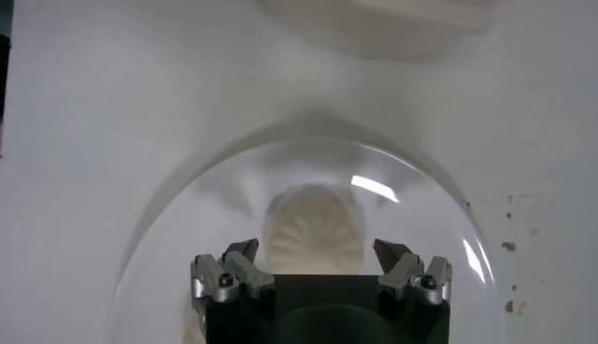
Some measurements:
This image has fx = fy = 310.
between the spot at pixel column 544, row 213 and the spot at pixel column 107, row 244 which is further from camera the spot at pixel column 544, row 213
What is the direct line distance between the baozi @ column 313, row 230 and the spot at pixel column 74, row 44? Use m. 0.255m
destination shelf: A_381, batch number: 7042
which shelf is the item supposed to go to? it should go to shelf A_381.
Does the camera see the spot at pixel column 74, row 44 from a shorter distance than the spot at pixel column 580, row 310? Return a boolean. true
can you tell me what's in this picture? a dark two-fingered gripper is reaching over a round plate with a pale, pleated bun-like item on it, all on a white surface with some brown crumbs.
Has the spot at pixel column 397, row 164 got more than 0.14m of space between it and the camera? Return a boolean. true
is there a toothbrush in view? no, there isn't one
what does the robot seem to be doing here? handling a bun on a plate
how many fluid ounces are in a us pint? 16 fluid ounces
